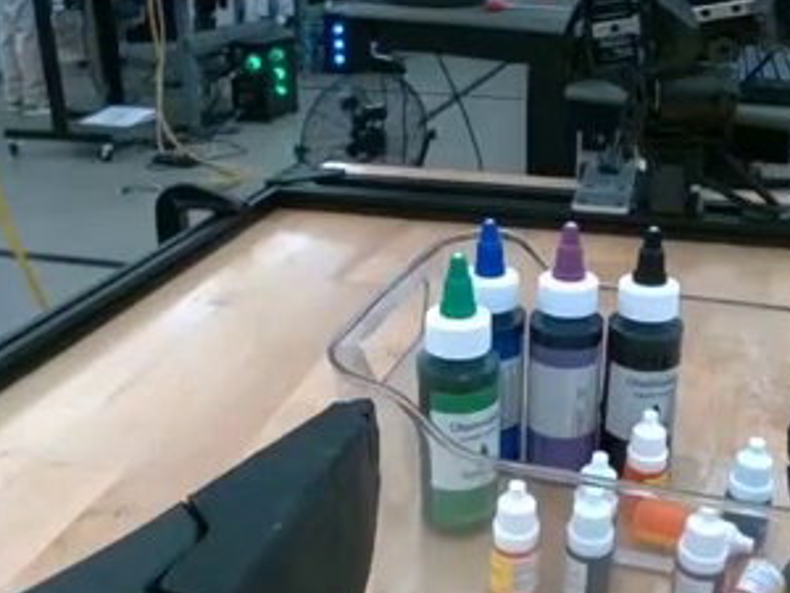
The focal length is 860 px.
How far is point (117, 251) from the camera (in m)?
2.959
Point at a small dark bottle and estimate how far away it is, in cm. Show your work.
Location: (646, 333)
Endpoints: (609, 347), (680, 352)
Apparent size = √((680 - 609)² + (352 - 347)²) = 71 px
Physical size ≈ 3.2 cm
Distance = focal length × physical size / apparent size = 860 × 3.2 / 71 = 38.8 cm
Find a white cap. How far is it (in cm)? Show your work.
Location: (520, 509)
Endpoints: (516, 480), (516, 552)
Apparent size = 552 - 480 = 72 px
Physical size ≈ 2.7 cm
Distance = focal length × physical size / apparent size = 860 × 2.7 / 72 = 32.2 cm
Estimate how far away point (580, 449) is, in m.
0.394
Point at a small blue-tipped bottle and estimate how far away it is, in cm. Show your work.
Location: (496, 275)
Endpoints: (487, 222), (522, 438)
Apparent size = √((522 - 487)² + (438 - 222)²) = 219 px
Physical size ≈ 10.3 cm
Distance = focal length × physical size / apparent size = 860 × 10.3 / 219 = 40.4 cm
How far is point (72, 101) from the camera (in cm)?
449.7
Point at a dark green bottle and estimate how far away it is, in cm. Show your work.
Location: (459, 359)
Endpoints: (458, 254), (458, 531)
Apparent size = 531 - 254 = 277 px
Physical size ≈ 11.1 cm
Distance = focal length × physical size / apparent size = 860 × 11.1 / 277 = 34.5 cm
